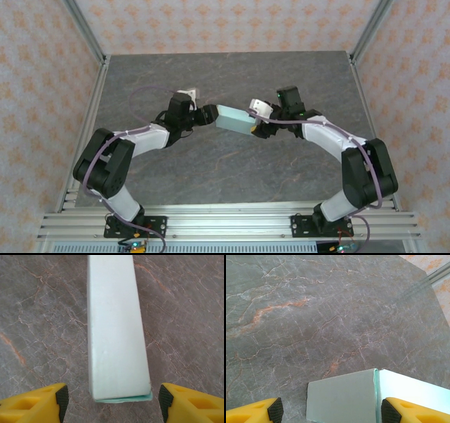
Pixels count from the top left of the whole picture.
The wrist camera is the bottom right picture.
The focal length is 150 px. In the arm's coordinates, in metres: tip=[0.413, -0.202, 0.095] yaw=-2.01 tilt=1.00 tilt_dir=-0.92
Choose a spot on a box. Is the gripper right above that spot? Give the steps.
Box: at (343, 398)
Going straight down, the gripper lands at: (284, 409)
Offset right in the picture: about 0.026 m
Offset up in the picture: about 0.007 m
Picture right, in the arm's axes = (cos(yaw), sin(yaw)) = (cos(-2.01), sin(-2.01)) = (-0.425, -0.905)
Picture up, in the arm's axes = (-sin(yaw), cos(yaw)) = (0.905, -0.425)
Move = offset right * picture right + offset up * picture up = 0.026 * (-0.425, -0.905) + 0.007 * (0.905, -0.425) = (-0.005, -0.027) m
Target = tip + move = (0.413, -0.202) + (-0.005, -0.027) = (0.408, -0.229) m
Length of the move = sqrt((-0.005)^2 + (-0.027)^2) = 0.027 m
Lined up (within 0.02 m)? 0.027 >= 0.02, so no
